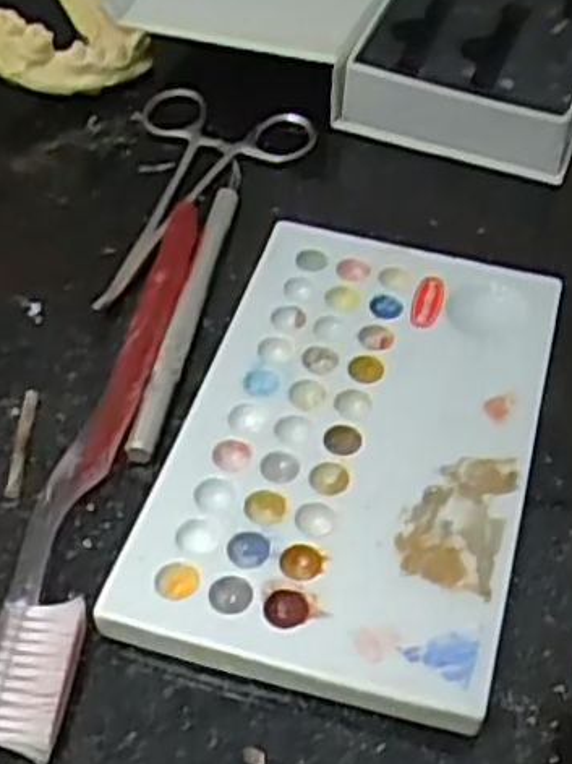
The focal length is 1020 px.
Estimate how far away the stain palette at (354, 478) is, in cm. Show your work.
Endpoints: (377, 240), (284, 688)
Physical size ≈ 12.7 cm
Size in the image = √((377 - 284)² + (688 - 240)²) = 458 px
Distance from the camera = focal length · physical size / size in the image = 1020 · 12.7 / 458 = 28.3 cm
